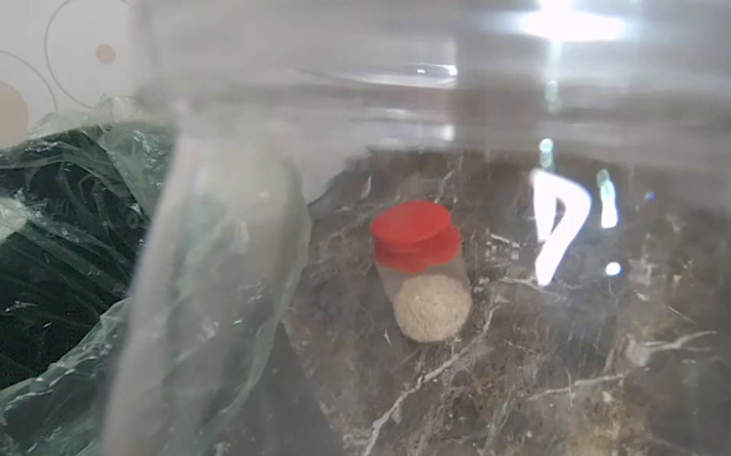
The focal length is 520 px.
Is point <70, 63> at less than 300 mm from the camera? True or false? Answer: false
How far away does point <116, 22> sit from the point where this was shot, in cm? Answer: 55.9 cm
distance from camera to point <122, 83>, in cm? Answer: 57.8 cm
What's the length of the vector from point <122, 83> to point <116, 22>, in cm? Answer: 5.6 cm
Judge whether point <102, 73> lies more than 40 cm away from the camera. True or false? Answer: true
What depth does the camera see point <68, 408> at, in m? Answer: 0.173 m
